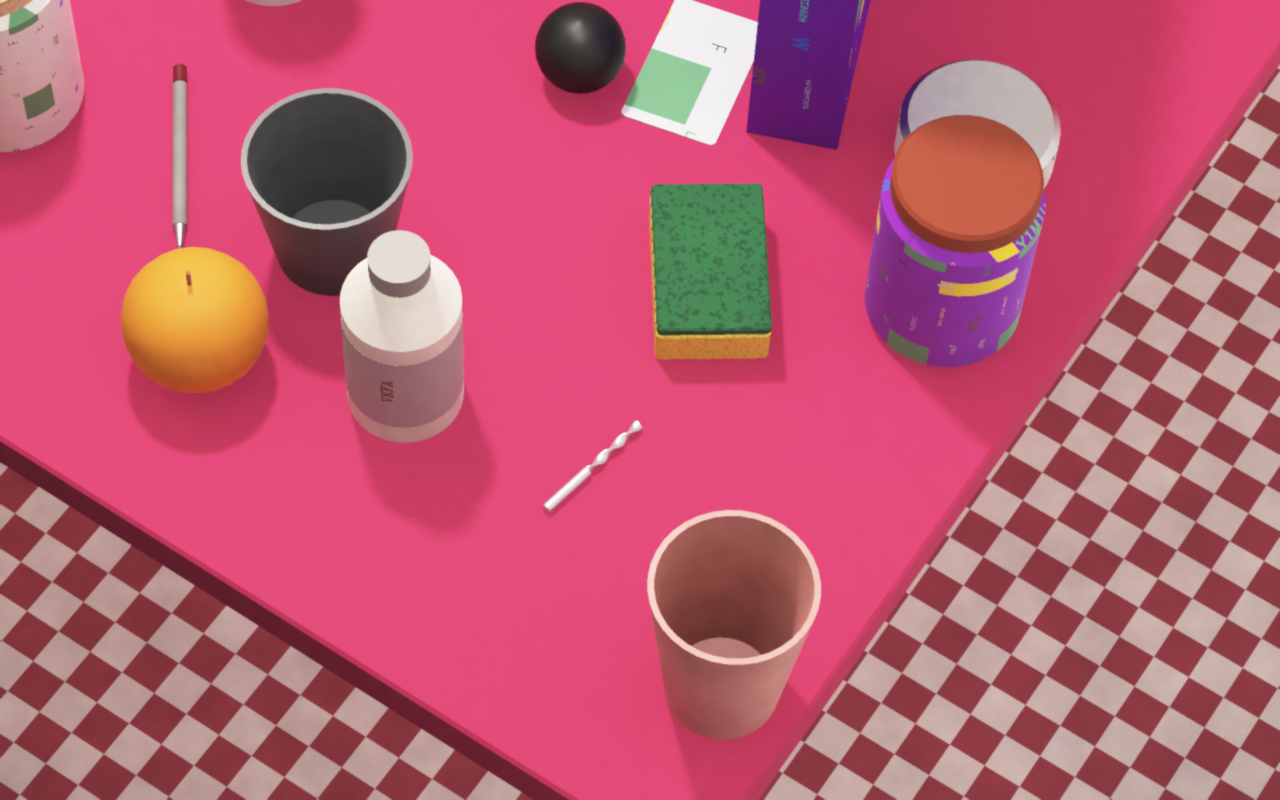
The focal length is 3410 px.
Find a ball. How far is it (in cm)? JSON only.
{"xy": [580, 47], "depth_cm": 179.3}
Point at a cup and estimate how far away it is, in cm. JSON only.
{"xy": [326, 181], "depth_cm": 177.5}
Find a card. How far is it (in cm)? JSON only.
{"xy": [693, 71], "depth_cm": 184.1}
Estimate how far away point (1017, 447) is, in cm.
264.3
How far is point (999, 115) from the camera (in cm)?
179.1
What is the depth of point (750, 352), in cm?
174.3
